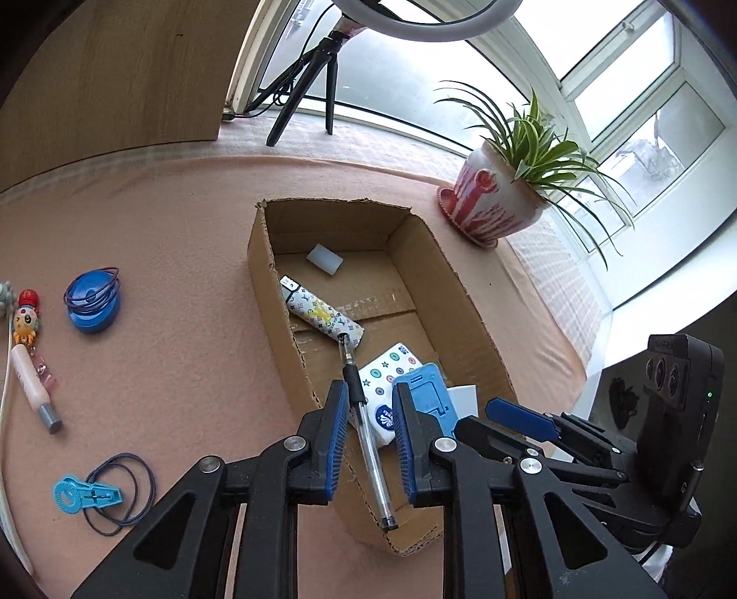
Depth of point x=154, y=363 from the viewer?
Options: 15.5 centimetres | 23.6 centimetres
15.5 centimetres
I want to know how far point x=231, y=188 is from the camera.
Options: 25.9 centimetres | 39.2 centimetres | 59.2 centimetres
25.9 centimetres
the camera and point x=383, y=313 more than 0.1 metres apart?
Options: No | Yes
Yes
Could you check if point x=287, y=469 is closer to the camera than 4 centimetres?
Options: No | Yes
No
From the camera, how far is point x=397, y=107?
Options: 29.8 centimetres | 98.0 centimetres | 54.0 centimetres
54.0 centimetres
